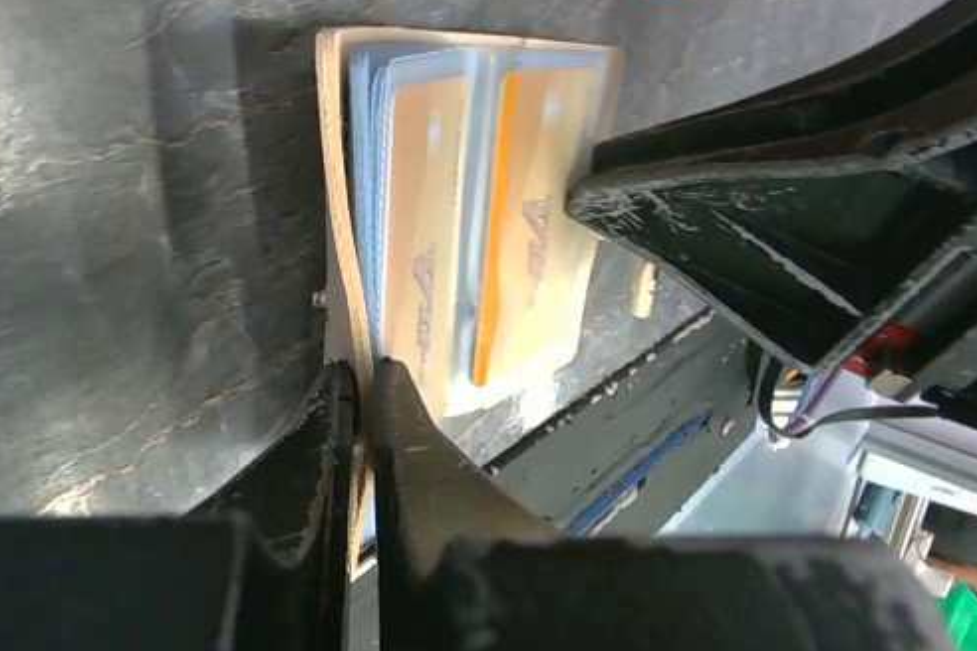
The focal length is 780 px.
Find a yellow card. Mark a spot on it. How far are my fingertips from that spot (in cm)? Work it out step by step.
Where the fingertips would meet: pixel (364, 379), depth ≈ 14.9 cm
Yellow card: pixel (537, 249), depth ≈ 22.5 cm
Forward = object depth − fingertip depth = 22.5 − 14.9 = 7.6 cm
Right of the fingertips ≈ 4.9 cm
Down from the fingertips ≈ -2.7 cm
Distance = √(forward² + right² + down²) = √(7.6² + 4.9² + (-2.7)²) = 9.4 cm
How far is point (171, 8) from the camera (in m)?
0.134
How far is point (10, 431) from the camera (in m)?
0.135
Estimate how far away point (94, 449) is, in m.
0.149
